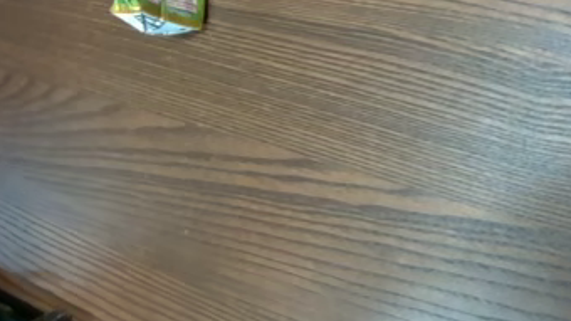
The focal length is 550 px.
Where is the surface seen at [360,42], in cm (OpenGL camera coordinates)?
(4.9, 7.6, -34.7)

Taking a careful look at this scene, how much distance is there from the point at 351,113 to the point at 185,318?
211mm

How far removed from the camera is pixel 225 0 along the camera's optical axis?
0.40m

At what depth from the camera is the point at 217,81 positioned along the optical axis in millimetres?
408

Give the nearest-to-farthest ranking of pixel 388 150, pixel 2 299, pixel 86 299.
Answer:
pixel 388 150 → pixel 86 299 → pixel 2 299

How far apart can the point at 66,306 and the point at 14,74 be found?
0.22 meters

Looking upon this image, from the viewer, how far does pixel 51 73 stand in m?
0.50

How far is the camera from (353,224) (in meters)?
0.36

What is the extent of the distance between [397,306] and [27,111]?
1.236 ft

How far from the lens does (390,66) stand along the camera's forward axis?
33.8 cm

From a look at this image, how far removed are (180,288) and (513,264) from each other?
252mm

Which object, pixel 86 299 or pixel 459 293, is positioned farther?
pixel 86 299

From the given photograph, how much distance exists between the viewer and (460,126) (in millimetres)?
317

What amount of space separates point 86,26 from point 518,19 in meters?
0.35

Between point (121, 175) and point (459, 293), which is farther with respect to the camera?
point (121, 175)

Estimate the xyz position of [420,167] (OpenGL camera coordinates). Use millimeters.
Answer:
(84, -4, -332)

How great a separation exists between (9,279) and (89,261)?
0.11 m

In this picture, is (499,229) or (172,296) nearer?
(499,229)

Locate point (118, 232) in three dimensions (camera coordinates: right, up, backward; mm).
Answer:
(-136, -59, -469)

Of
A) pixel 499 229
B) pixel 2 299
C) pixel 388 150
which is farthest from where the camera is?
pixel 2 299

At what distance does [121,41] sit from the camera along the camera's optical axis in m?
0.45

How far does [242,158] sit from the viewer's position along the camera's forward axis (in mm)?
400

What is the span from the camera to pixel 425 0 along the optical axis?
32.3cm
